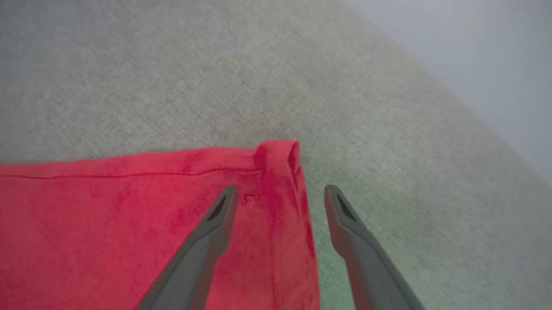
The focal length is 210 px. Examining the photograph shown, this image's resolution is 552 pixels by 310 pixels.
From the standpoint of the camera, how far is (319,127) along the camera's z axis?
5.85 inches

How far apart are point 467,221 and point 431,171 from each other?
44 mm

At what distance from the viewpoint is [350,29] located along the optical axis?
0.18m

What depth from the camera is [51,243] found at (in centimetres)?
11.5

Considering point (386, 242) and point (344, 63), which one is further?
point (344, 63)

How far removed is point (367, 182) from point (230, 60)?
128 millimetres

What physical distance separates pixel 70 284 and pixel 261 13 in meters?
0.22

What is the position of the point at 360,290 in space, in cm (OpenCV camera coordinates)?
(2.6, 4.1, 6.3)

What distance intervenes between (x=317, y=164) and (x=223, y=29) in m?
0.12

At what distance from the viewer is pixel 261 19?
16.6cm

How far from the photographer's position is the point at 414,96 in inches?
6.73

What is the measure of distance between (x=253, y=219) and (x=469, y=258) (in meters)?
0.15

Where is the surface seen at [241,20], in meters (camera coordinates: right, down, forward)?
(-0.026, -0.102, 0.163)

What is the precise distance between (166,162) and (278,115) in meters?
0.08

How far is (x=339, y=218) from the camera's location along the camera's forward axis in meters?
0.08

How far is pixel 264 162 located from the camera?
12.9 centimetres

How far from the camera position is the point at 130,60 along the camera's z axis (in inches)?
5.65

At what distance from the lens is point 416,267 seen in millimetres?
135

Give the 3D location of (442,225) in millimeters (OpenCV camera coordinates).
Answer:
(116, 50, 144)

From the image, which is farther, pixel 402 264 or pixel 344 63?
pixel 344 63
